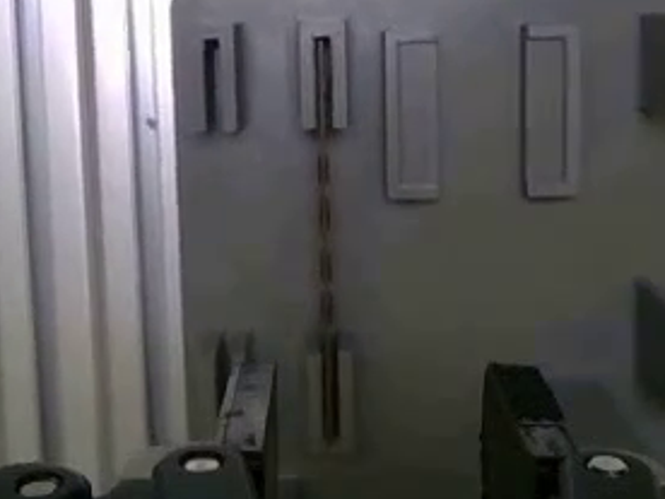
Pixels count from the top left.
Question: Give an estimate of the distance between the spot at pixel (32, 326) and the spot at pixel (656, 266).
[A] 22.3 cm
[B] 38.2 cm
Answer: A

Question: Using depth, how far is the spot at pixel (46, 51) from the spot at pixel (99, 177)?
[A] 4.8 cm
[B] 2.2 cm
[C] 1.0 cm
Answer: A

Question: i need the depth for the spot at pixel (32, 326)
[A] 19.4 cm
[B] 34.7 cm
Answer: B

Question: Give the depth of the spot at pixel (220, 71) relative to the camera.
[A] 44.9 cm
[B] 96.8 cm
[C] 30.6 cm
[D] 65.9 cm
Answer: C

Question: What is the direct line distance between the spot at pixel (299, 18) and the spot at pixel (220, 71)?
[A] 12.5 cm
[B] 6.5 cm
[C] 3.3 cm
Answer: C

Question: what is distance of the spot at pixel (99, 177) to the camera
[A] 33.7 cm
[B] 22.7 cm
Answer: A

